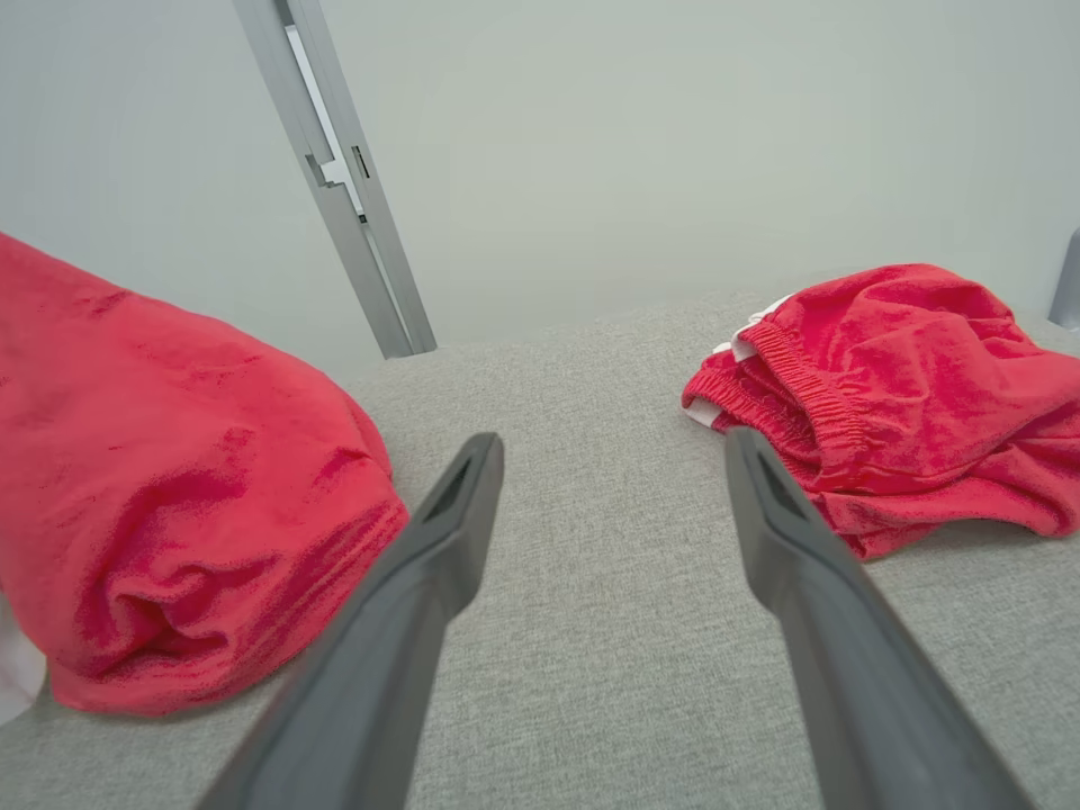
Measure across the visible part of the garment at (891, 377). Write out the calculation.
Real span ≈ 15.0 cm
Opposite edges: (793, 295), (1075, 530)
Span in pixels = sqrt((1075 - 793)^2 + (530 - 295)^2) = 367 px
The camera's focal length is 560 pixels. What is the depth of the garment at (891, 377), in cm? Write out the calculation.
Distance = focal length * real span / span in pixels = 560 * 15.0 / 367 = 22.9 cm
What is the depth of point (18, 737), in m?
0.200
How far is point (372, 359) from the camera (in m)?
0.759
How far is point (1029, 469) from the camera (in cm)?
20.1
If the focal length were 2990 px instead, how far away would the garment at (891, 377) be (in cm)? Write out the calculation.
Distance = focal length * real span / span in pixels = 2990 * 15.0 / 367 = 122.2 cm
